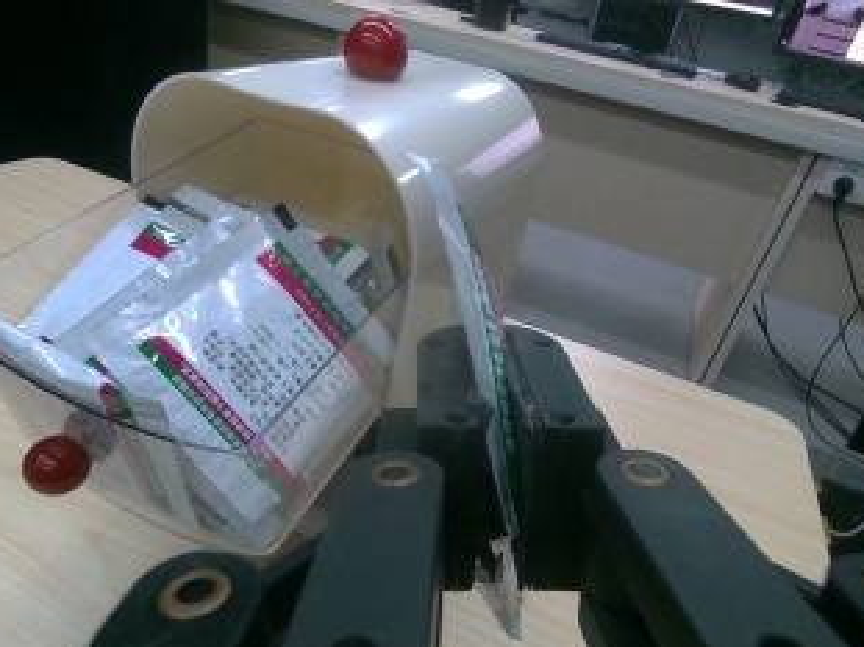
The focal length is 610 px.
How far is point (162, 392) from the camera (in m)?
0.166
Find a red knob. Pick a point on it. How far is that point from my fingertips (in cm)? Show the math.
Where the fingertips would meet: pixel (474, 368), depth ≈ 11.2 cm
Red knob: pixel (56, 465), depth ≈ 16.8 cm
Forward = object depth - fingertip depth = 16.8 - 11.2 = 5.6 cm
Right of the fingertips ≈ -11.2 cm
Down from the fingertips ≈ 3.1 cm
Distance = √(forward² + right² + down²) = √(5.6² + (-11.2)² + 3.1²) = 12.9 cm
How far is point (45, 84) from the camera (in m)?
1.073
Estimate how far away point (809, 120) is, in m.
1.250
